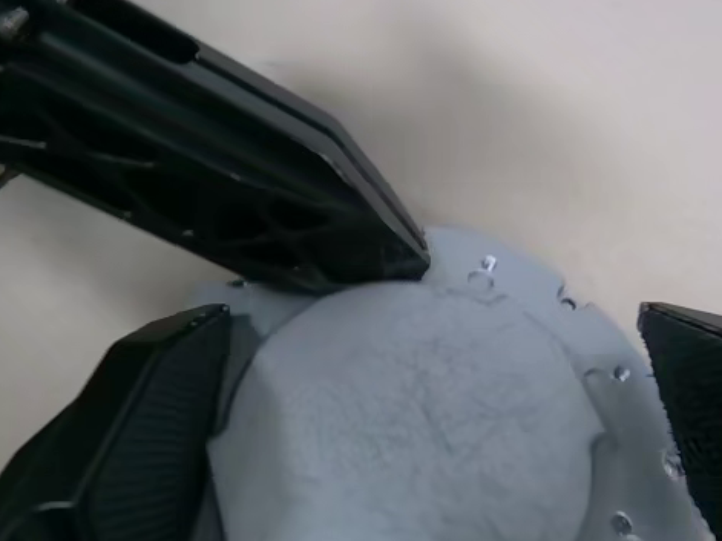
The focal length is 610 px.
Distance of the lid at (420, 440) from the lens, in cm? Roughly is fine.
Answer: approx. 8cm
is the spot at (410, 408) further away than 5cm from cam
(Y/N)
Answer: Y
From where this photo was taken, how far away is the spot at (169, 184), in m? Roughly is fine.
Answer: approx. 0.09m
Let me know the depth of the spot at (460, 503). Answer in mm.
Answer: approx. 78mm
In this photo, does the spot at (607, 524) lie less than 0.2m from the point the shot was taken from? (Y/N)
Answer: Y
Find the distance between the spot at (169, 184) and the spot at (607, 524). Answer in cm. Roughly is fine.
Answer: approx. 8cm
